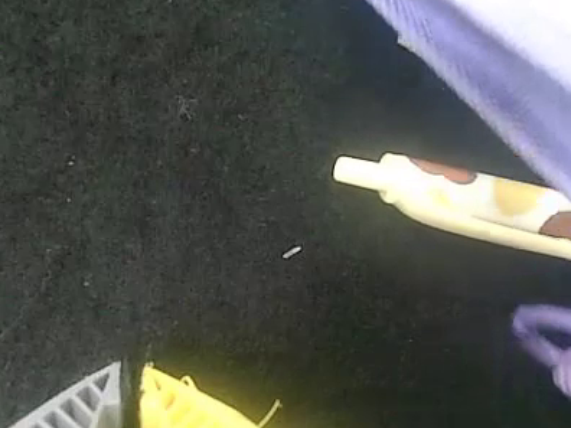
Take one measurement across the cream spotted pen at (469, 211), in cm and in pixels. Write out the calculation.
Real size ~ 1.4 cm
Edge pixels: (464, 235), (478, 173)
Size in pixels = sqrt((478 - 464)**2 + (235 - 173)**2) = 64 px
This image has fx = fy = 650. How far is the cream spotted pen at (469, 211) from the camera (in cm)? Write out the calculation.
Depth = focal length * real size / size in pixels = 650 * 1.4 / 64 = 14.2 cm
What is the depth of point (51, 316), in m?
0.146
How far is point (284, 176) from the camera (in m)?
0.152
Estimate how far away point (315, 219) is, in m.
0.151
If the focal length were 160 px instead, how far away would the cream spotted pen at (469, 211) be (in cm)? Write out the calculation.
Depth = focal length * real size / size in pixels = 160 * 1.4 / 64 = 3.5 cm
